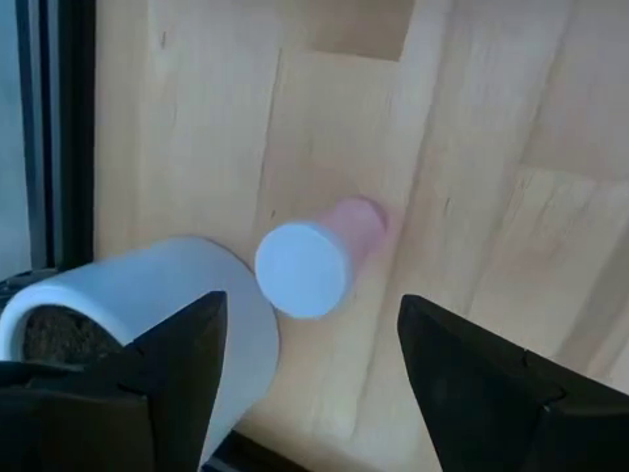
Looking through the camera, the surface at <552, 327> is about 16 centimeters away.
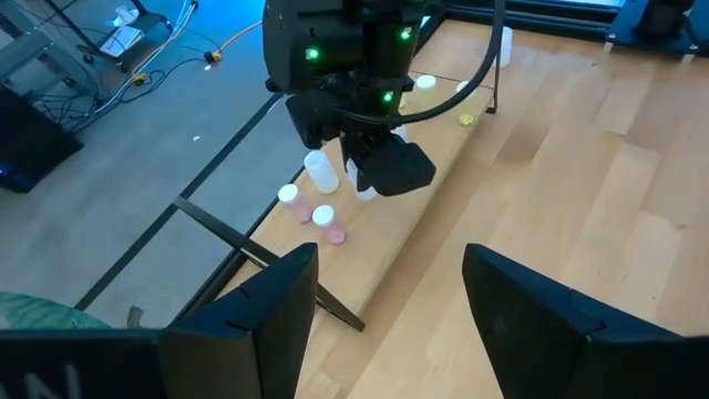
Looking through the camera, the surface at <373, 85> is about 32 centimeters away.
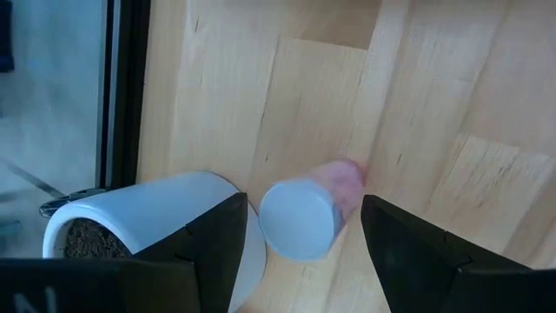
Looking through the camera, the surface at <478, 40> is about 11 centimeters away.
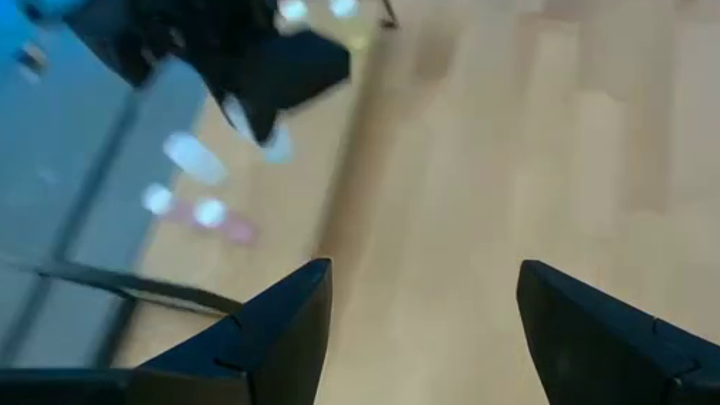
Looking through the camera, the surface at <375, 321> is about 45 centimeters away.
